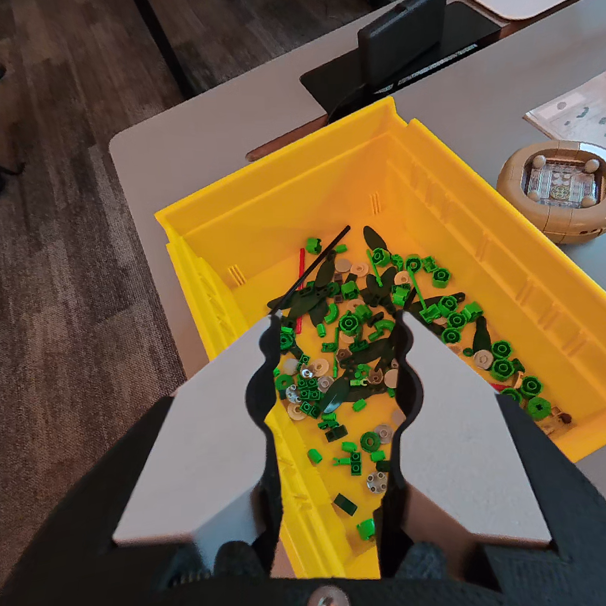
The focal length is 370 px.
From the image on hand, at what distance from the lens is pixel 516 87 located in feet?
1.451

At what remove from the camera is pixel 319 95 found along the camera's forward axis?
1.705 ft

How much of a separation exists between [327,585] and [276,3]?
274.8 cm

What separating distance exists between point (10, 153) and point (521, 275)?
2.503 meters

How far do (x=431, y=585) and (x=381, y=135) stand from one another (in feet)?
1.134

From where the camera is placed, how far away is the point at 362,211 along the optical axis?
0.385 m

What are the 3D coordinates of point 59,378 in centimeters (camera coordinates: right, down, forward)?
(-79.5, 26.4, 130.5)

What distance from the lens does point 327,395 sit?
0.962 feet

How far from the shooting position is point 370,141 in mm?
336

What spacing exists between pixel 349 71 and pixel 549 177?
0.327 meters

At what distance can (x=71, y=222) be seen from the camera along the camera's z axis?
5.603ft

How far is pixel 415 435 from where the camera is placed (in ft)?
0.250

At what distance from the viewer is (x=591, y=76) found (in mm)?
421

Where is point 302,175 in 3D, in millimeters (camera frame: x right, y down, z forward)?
(3, -105, 333)

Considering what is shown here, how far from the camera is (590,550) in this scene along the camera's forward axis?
0.051 metres

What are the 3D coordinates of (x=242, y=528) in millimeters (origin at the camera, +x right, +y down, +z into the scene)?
(-11, 43, 66)

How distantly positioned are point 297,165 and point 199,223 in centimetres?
9.4
